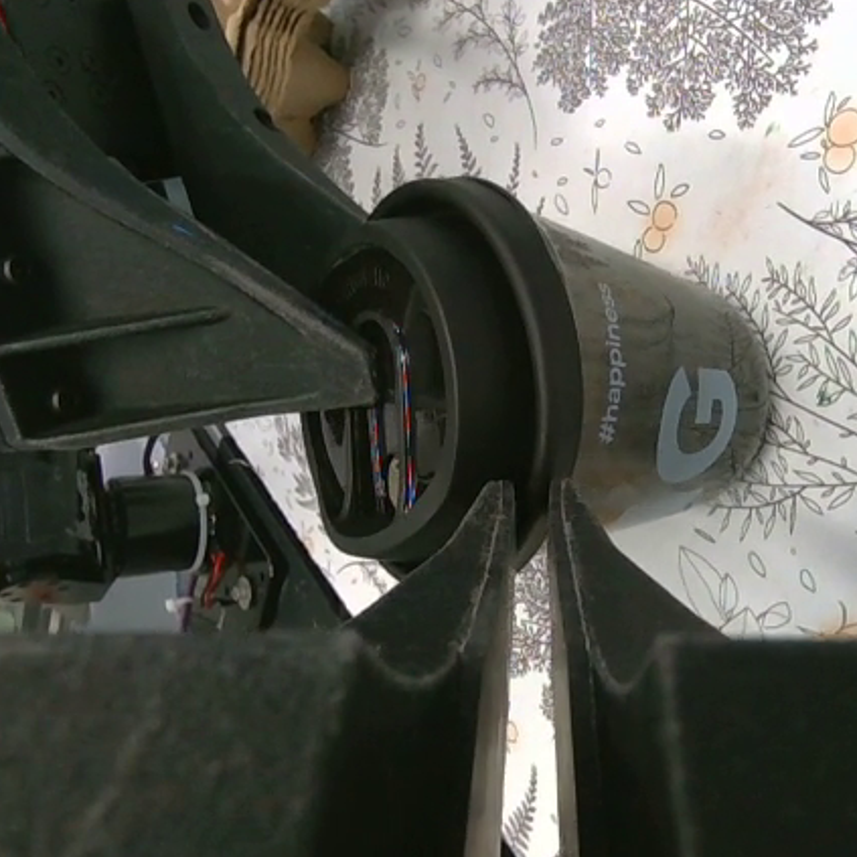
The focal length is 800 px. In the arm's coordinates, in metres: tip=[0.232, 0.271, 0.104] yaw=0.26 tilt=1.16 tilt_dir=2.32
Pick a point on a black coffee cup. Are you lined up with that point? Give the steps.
Black coffee cup: pixel (543, 359)
Going straight down, the gripper lands at: (539, 502)
Error right in the picture: about 0.004 m
Error up in the picture: about 0.027 m
Picture right, in the arm's axes = (cos(yaw), sin(yaw)) = (cos(0.26), sin(0.26)) = (0.966, 0.257)
Picture up, in the arm's axes = (-sin(yaw), cos(yaw)) = (-0.257, 0.966)
Move = error right * picture right + error up * picture up = 0.004 * (0.966, 0.257) + 0.027 * (-0.257, 0.966) = (-0.003, 0.027) m
Goal = tip + move = (0.232, 0.271) + (-0.003, 0.027) = (0.229, 0.298) m
Length of the move = sqrt((-0.003)^2 + 0.027^2) = 0.027 m
Lined up (within 0.02 m)? 0.027 >= 0.02, so no
